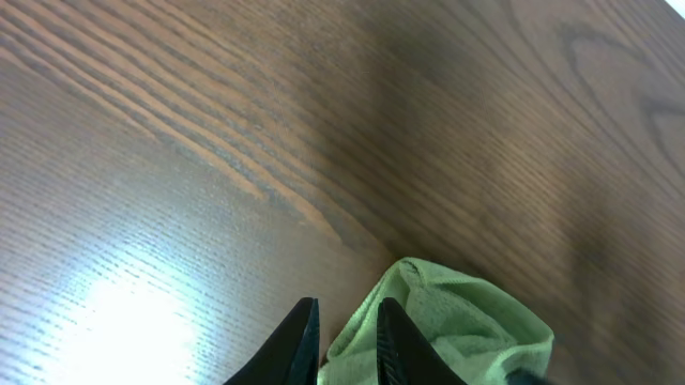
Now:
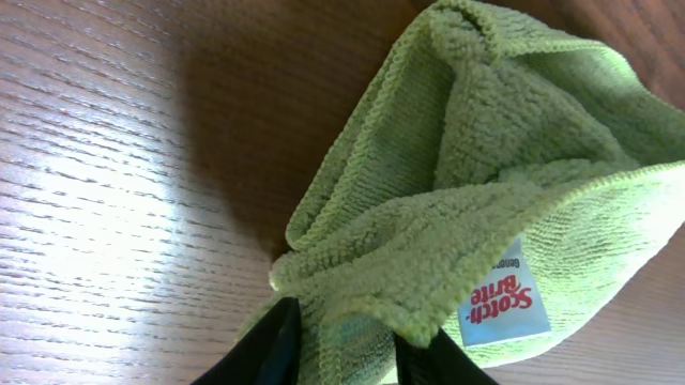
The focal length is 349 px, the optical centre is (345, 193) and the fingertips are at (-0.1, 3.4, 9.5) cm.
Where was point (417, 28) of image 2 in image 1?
[393, 269]
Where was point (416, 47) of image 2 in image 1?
[394, 275]
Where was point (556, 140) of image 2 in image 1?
[463, 323]
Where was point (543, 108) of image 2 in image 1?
[451, 307]
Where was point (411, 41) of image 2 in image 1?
[390, 273]
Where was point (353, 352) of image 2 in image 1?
out of view
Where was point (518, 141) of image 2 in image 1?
[441, 322]
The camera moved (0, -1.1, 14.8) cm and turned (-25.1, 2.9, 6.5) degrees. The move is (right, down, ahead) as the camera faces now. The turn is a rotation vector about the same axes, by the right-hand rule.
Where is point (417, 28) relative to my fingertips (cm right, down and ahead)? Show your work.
Match in image 1: (393, 269)
Lens distortion: small
Without the rotation = (393, 269) rotated by (25.1, -2.9, -6.5) degrees = (375, 109)
Shift in y = 109 - 28 = 81 px
Pixels from centre = 109 - 193 = -84 px
Depth = (focal length * move down - pixels from centre * move ahead) / shift = (349 * (-1.1) - (-84) * 14.8) / 81 = (-383.9 - (-1243.2)) / 81 = 859.3 / 81 = 10.6 cm
Right of the camera = (x - centre x) * depth / focal length = (417 - 345) * 10.6 / 349 = 2.2 cm
Down from the camera = (y - centre y) * depth / focal length = (28 - 193) * 10.6 / 349 = -5.0 cm
Offset = (right, down, depth) - fingertips = (2.2, -5.0, 10.6) - (-0.1, 3.4, 9.5) = (2.3, -8.4, 1.1) cm
Between the fingers? no
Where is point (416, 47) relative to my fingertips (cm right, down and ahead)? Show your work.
Match in image 1: (394, 275)
Lens distortion: small
Without the rotation = (394, 275) rotated by (25.1, -2.9, -6.5) degrees = (376, 115)
Shift in y = 115 - 47 = 68 px
Pixels from centre = 115 - 193 = -78 px
Depth = (focal length * move down - pixels from centre * move ahead) / shift = (349 * (-1.1) - (-78) * 14.8) / 68 = (-383.9 - (-1154.4)) / 68 = 770.5 / 68 = 11.3 cm
Right of the camera = (x - centre x) * depth / focal length = (416 - 345) * 11.3 / 349 = 2.3 cm
Down from the camera = (y - centre y) * depth / focal length = (47 - 193) * 11.3 / 349 = -4.7 cm
Offset = (right, down, depth) - fingertips = (2.3, -4.7, 11.3) - (-0.1, 3.4, 9.5) = (2.4, -8.1, 1.8) cm
Between the fingers? no
